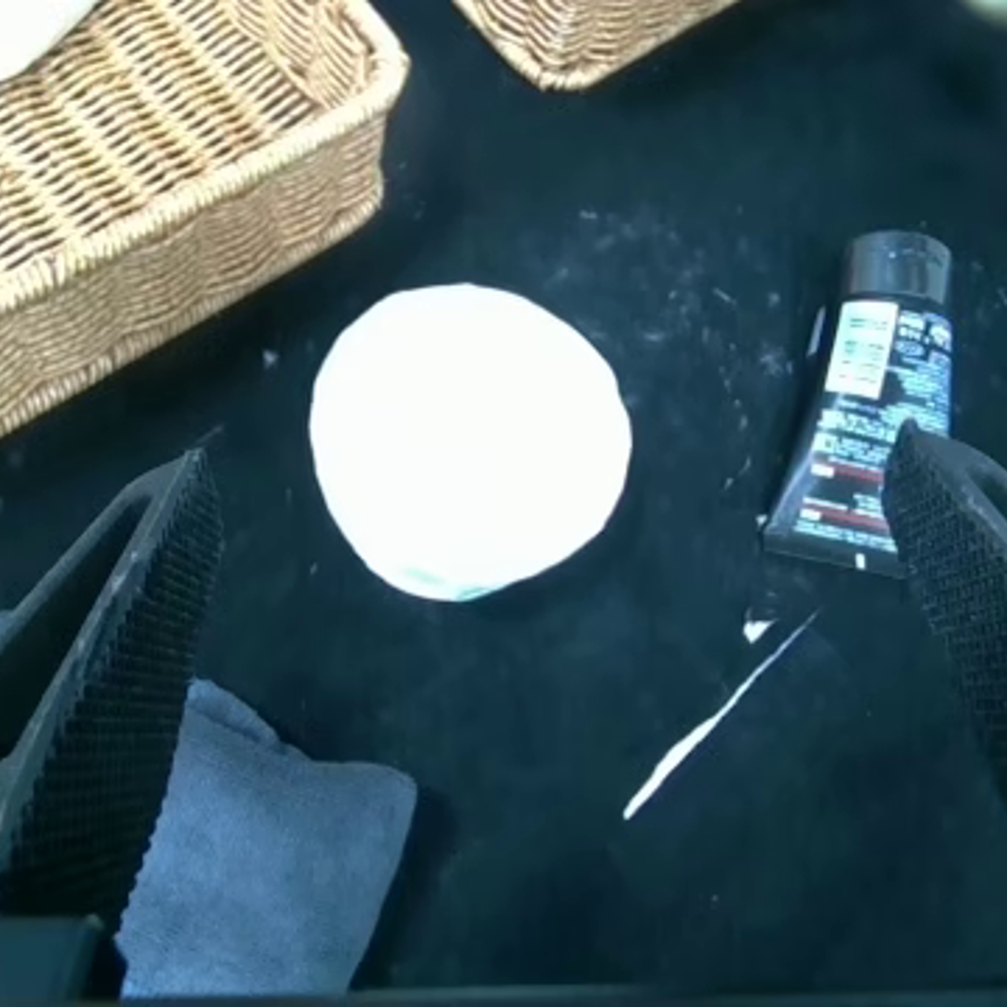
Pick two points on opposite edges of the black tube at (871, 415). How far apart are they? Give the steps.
Real size ≈ 12.9 cm
Endpoints: (835, 562), (917, 233)
Size in pixels = sqrt((917 - 835)^2 + (562 - 233)^2) = 339 px
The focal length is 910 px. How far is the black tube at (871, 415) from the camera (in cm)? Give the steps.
Distance = focal length * real size / size in pixels = 910 * 12.9 / 339 = 34.6 cm
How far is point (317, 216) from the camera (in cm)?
32.1
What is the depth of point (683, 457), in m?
0.345
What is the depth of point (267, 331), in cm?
33.0
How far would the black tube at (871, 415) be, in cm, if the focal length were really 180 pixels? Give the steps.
Distance = focal length * real size / size in pixels = 180 * 12.9 / 339 = 6.8 cm
